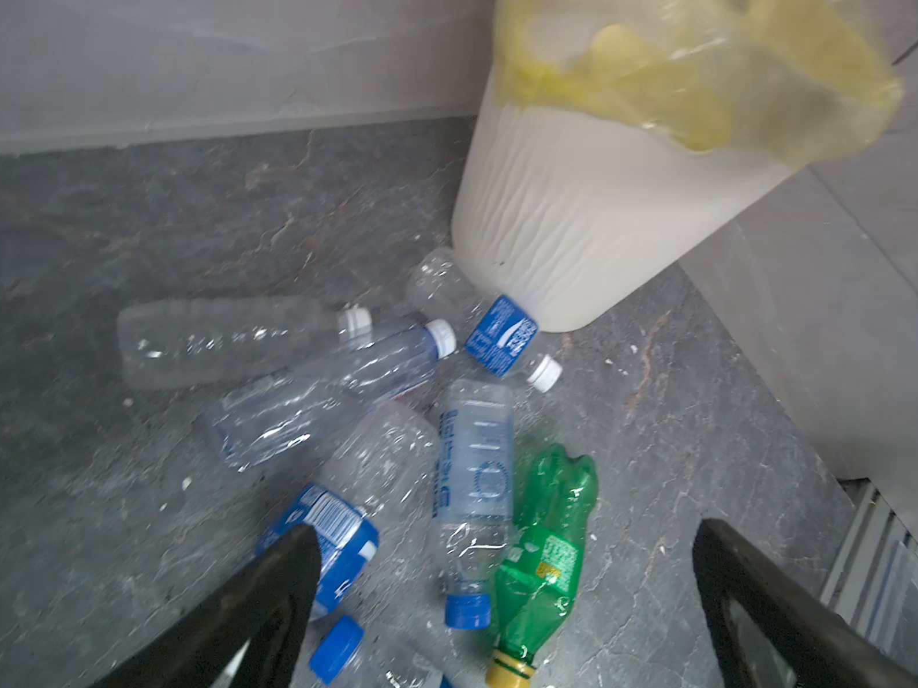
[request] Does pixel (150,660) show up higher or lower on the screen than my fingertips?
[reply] lower
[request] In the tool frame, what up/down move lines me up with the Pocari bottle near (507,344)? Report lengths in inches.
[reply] down 3.2 inches
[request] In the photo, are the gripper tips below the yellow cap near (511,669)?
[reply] no
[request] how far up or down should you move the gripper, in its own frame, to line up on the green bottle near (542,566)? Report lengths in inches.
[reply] down 7.1 inches
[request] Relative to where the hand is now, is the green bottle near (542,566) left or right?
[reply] right
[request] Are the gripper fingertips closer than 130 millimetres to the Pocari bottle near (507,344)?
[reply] no
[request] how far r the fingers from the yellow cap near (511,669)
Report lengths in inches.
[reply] 9.1 inches
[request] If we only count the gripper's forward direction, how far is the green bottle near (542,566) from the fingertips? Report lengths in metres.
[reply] 0.115 metres
